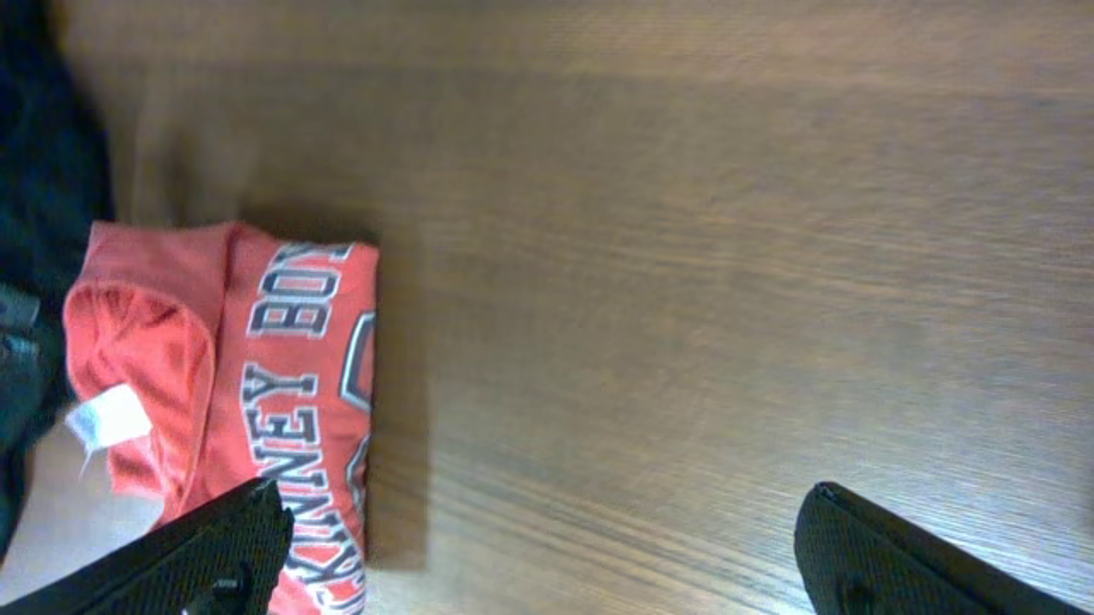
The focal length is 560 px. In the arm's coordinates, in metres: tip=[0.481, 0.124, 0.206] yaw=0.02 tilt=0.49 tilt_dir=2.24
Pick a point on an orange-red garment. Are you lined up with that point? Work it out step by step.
Orange-red garment: pixel (223, 315)
Going straight down, the gripper lands at: (667, 355)
Offset right in the image ≈ -0.258 m
Offset up in the image ≈ 0.018 m
Image right, in the arm's axes = (cos(yaw), sin(yaw)) = (cos(0.02), sin(0.02)) = (1.000, 0.020)
Image up, in the arm's axes = (-sin(yaw), cos(yaw)) = (-0.020, 1.000)
Move = offset right · image right + offset up · image up = -0.258 · (1.000, 0.020) + 0.018 · (-0.020, 1.000) = (-0.258, 0.013) m
Goal = tip + move = (0.481, 0.124) + (-0.258, 0.013) = (0.223, 0.137) m
Length of the move = √((-0.258)² + 0.013²) = 0.258 m
Lined up (within 0.02 m)? 0.258 ≥ 0.02, so no
